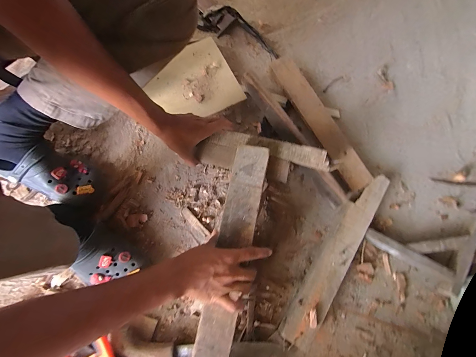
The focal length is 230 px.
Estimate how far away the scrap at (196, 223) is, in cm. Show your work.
Opposite edges: (182, 208), (208, 237)
Actual size ≈ 8.8 cm
Size in pixels = sqrt((208 - 182)^2 + (237 - 208)^2) = 39 px
Distance = focal length * actual size / size in pixels = 230 * 8.8 / 39 = 51.9 cm
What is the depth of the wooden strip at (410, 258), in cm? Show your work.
Opposite edges: (365, 233), (454, 278)
Actual size ≈ 21.8 cm
Size in pixels = sqrt((454 - 365)^2 + (278 - 233)^2) = 100 px
Distance = focal length * actual size / size in pixels = 230 * 21.8 / 100 = 50.1 cm
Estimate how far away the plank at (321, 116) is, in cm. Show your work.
Opposite edges: (277, 59), (364, 187)
Actual size ≈ 37.7 cm
Size in pixels = sqrt((364 - 277)^2 + (187 - 59)^2) = 155 px
Distance = focal length * actual size / size in pixels = 230 * 37.7 / 155 = 55.9 cm
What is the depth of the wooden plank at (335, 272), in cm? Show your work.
Opposite edges: (379, 175), (296, 346)
Actual size ≈ 40.4 cm
Size in pixels = sqrt((379 - 296)^2 + (346 - 175)^2) = 190 px
Distance = focal length * actual size / size in pixels = 230 * 40.4 / 190 = 48.9 cm
